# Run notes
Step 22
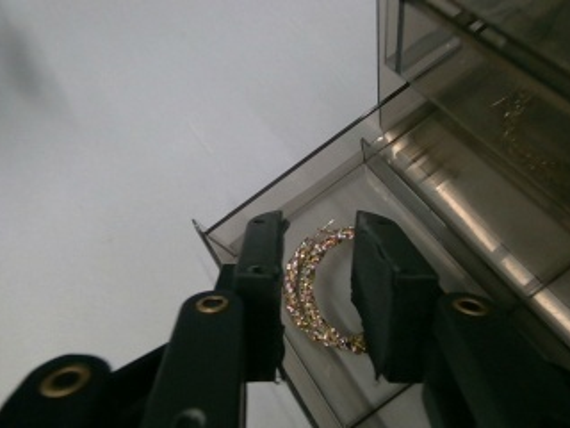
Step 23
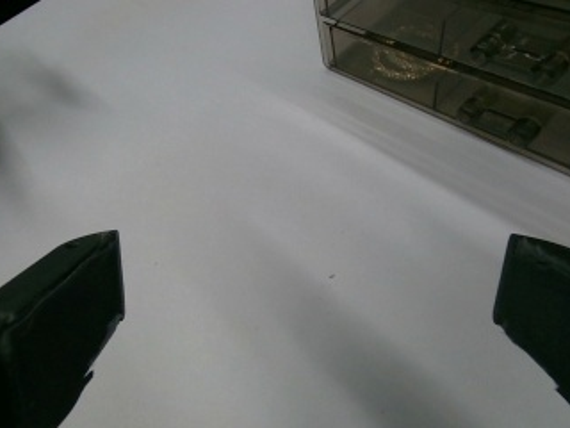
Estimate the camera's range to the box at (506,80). roughly 17.1 cm
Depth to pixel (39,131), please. roughly 30.1 cm
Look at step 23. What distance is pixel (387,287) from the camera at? roughly 17.3 cm
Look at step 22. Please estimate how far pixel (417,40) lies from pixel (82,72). roughly 20.0 cm
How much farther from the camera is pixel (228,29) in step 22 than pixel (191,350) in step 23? 3.1 cm
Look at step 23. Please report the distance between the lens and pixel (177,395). roughly 16.9 cm
